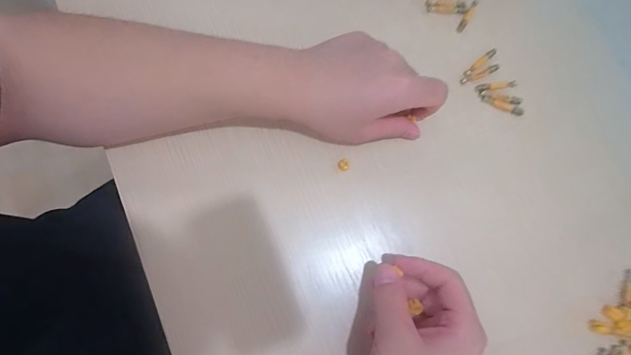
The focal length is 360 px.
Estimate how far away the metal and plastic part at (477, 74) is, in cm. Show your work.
Edge pixels: (459, 79), (499, 67)
Physical span: about 4.1 cm
Apparent span = sqrt((499 - 459)^2 + (79 - 67)^2) = 42 px
Depth = focal length * physical span / apparent span = 360 * 4.1 / 42 = 35.1 cm
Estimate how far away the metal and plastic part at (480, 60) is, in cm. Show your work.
Edge pixels: (464, 74), (496, 48)
Physical span: about 4.0 cm
Apparent span = sqrt((496 - 464)^2 + (74 - 48)^2) = 41 px
Depth = focal length * physical span / apparent span = 360 * 4.0 / 41 = 35.1 cm
